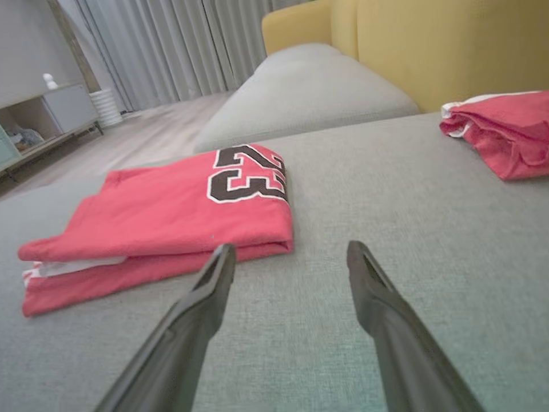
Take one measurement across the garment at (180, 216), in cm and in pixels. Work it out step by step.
Actual size ≈ 20.9 cm
Edge pixels: (19, 257), (285, 191)
Size in the image = √((285 − 19)² + (257 − 191)²) = 274 px
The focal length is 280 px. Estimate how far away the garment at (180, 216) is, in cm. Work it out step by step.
Depth = focal length × actual size ÷ size in the image = 280 × 20.9 ÷ 274 = 21.4 cm
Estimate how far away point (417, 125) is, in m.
0.363
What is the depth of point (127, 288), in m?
0.215
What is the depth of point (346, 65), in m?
1.013
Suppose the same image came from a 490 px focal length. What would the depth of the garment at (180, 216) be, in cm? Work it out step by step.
Depth = focal length × actual size ÷ size in the image = 490 × 20.9 ÷ 274 = 37.4 cm
